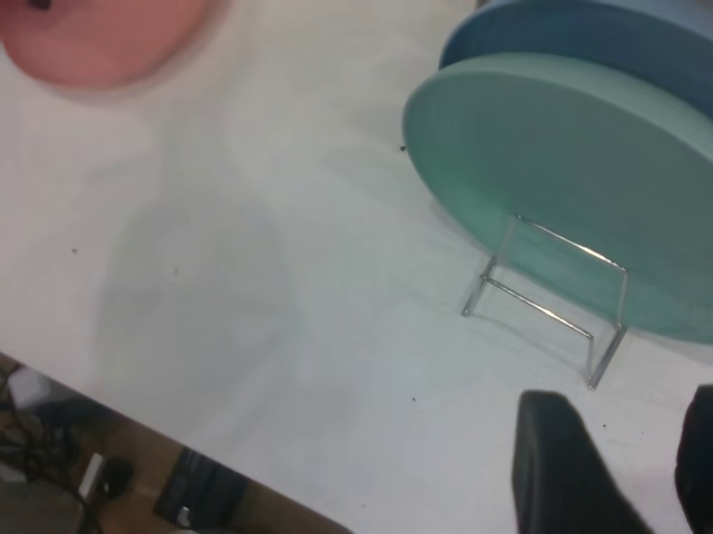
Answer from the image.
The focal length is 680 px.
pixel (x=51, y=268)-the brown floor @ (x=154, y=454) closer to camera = pixel (x=51, y=268)
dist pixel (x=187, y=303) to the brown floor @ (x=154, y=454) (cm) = 107.0
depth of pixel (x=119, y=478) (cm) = 142.7
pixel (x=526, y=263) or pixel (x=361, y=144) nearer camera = pixel (x=526, y=263)
